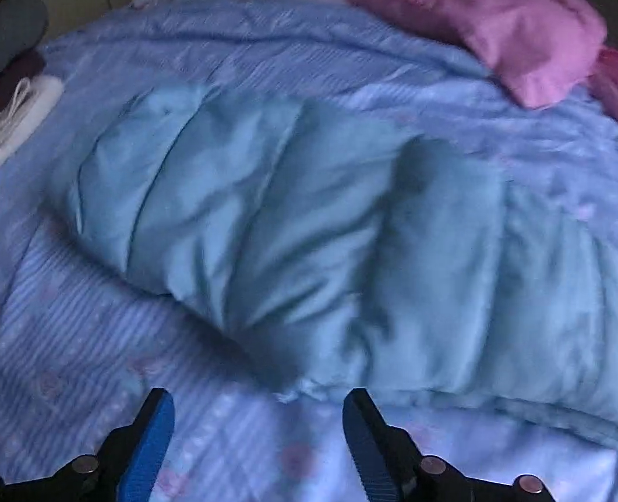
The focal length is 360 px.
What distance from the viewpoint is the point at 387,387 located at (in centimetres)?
15.2

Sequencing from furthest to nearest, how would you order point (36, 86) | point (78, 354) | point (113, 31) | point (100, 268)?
point (113, 31) > point (36, 86) > point (100, 268) > point (78, 354)

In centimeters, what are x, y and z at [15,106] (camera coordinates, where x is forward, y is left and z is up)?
(31.5, 35.7, 20.3)

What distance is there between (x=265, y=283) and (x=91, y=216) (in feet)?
0.394

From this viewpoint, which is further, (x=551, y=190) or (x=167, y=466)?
(x=551, y=190)

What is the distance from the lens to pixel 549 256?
0.161 meters

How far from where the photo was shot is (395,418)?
172mm

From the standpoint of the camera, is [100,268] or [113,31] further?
[113,31]

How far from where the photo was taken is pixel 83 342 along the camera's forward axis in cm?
18.5

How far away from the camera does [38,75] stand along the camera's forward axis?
1.174 ft

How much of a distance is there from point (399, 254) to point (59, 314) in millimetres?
213

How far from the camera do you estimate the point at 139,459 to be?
0.068 m

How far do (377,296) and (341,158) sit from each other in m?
0.086

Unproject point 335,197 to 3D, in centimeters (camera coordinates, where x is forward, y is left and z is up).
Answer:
(18.7, -1.4, 2.8)

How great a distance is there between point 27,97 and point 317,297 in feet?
1.518

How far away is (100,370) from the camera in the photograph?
0.176m

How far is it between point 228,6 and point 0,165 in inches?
17.91

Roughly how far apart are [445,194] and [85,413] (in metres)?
0.232

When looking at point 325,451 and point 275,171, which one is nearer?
point 325,451

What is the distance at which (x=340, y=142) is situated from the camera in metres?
0.207

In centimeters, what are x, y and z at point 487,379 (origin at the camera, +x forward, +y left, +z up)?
(14.8, -8.7, -5.7)

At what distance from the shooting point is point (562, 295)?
150 mm

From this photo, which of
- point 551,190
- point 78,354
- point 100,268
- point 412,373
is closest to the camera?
point 412,373
